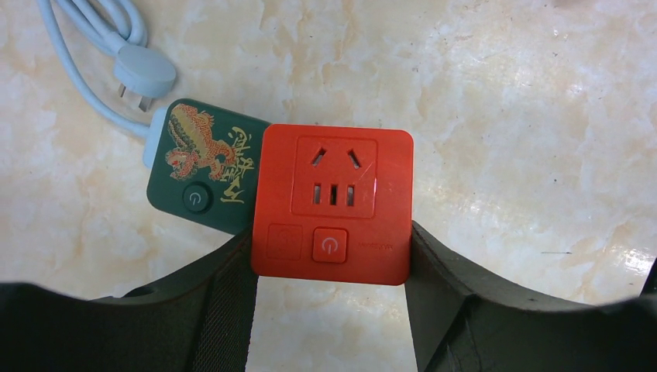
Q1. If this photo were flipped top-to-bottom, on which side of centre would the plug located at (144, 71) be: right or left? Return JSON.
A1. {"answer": "left"}

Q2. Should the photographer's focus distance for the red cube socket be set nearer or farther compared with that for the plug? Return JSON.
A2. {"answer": "nearer"}

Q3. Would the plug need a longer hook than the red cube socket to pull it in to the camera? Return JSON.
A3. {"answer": "yes"}

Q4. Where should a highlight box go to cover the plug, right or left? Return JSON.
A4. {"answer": "left"}

